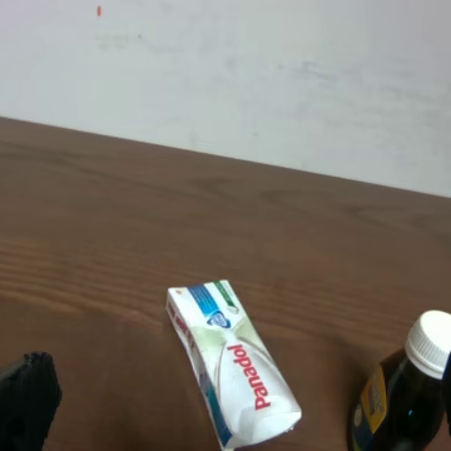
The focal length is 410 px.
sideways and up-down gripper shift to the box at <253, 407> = 1 cm to the right, then 13 cm down
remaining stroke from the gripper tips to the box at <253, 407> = 10 cm
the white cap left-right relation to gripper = right
